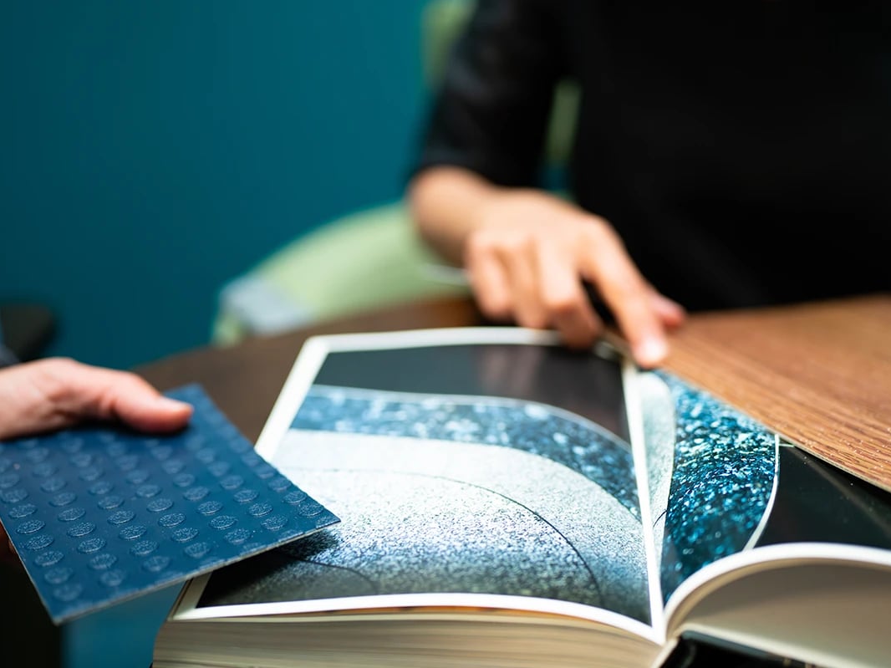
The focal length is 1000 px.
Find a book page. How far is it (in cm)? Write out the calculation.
Location: (459, 476)
Opposite edges: (274, 465), (635, 476)
Apparent size = sqrt((635 - 274)^2 + (476 - 465)^2) = 361 px
Physical size ≈ 20.0 cm
Depth = focal length * physical size / apparent size = 1000 * 20.0 / 361 = 55.4 cm
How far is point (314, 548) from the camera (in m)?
0.50
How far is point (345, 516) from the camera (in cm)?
52.2
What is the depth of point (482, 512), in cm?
52.0
